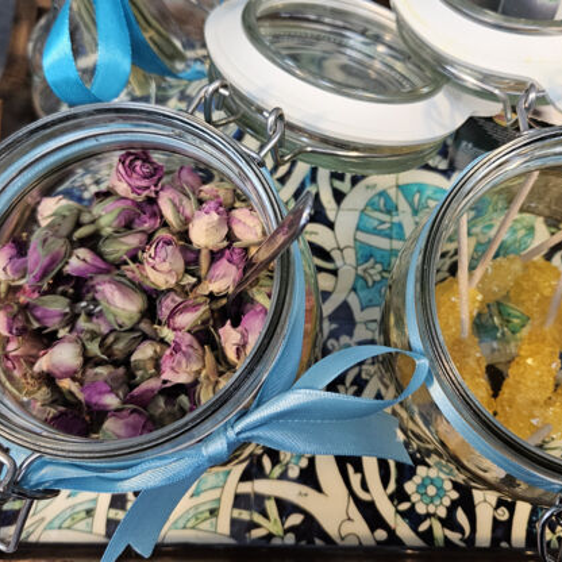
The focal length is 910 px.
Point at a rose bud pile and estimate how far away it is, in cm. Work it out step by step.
Pixel: (127, 300)
Opposite edges: (24, 403), (238, 192)
Span in the image = sqrt((238 - 24)^2 + (403 - 192)^2) = 301 px
Physical span ≈ 9.1 cm
Distance from the camera = focal length * physical span / span in the image = 910 * 9.1 / 301 = 27.5 cm
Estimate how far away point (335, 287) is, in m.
0.349
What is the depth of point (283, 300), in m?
0.246
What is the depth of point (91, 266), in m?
0.281
